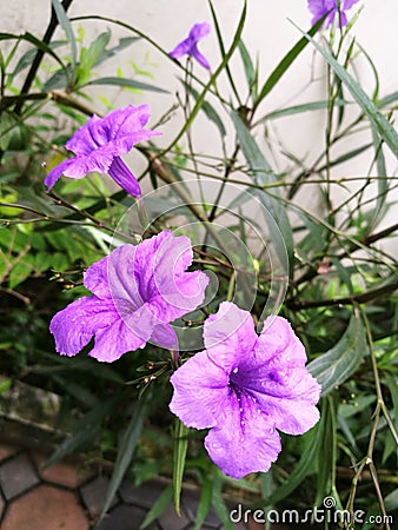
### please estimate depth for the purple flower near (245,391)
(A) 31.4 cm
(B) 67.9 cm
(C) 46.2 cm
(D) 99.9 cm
(A)

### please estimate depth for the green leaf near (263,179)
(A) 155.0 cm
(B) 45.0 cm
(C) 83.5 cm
(B)

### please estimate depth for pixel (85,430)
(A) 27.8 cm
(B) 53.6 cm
(B)

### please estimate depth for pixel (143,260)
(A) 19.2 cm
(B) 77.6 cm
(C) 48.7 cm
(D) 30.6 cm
(D)

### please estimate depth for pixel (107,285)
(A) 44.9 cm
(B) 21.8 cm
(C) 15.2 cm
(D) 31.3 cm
(D)

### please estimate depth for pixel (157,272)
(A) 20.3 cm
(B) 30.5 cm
(B)

